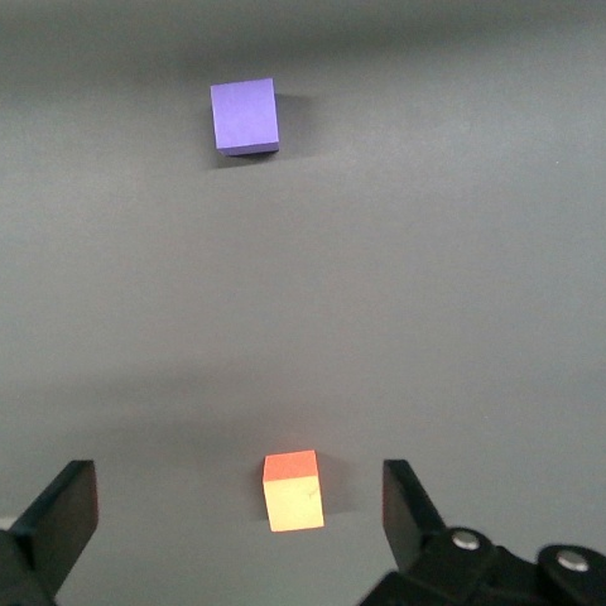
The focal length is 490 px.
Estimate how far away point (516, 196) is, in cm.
52.7
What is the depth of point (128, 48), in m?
0.523
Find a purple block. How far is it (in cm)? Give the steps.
Location: (244, 115)
Opposite edges: (212, 123), (278, 117)
Size in pixels = √((278 - 212)² + (123 - 117)²) = 66 px
Real size ≈ 6.6 cm
Distance from the camera = focal length · real size / size in pixels = 490 · 6.6 / 66 = 49.0 cm
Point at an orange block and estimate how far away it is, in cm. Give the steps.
Location: (293, 491)
Opposite edges: (287, 454), (297, 529)
Size in pixels = √((297 - 287)² + (529 - 454)²) = 76 px
Real size ≈ 8.3 cm
Distance from the camera = focal length · real size / size in pixels = 490 · 8.3 / 76 = 53.5 cm
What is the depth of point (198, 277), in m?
0.561
